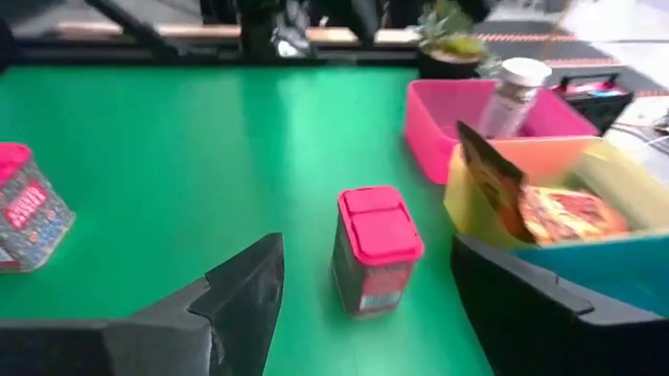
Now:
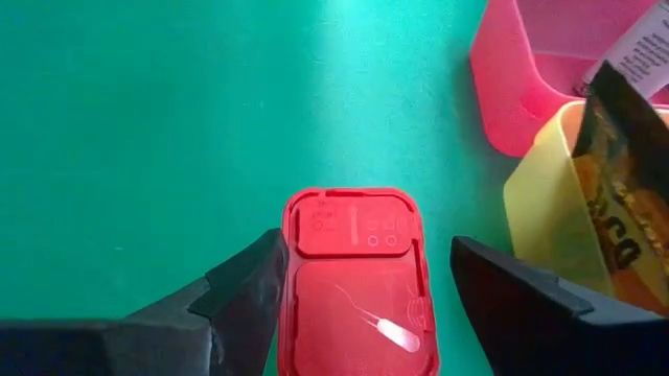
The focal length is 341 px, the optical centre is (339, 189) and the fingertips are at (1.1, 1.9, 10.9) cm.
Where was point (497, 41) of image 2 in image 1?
[416, 120]
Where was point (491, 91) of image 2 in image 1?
[421, 150]
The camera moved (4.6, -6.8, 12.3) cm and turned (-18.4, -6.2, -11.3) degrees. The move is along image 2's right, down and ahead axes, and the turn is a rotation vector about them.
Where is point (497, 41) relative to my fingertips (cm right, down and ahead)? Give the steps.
In image 1: (416, 120)
Lens distortion: small, but the shift is too small to rely on once the turn is undone
Estimated depth ≈ 23.1 cm
Right of the camera ≈ 10.8 cm
Down from the camera ≈ -10.2 cm
Offset = (right, down, depth) − fingertips = (10.8, -10.2, 23.1) − (1.1, 1.9, 10.9) = (9.7, -12.1, 12.2) cm
Between the fingers? no
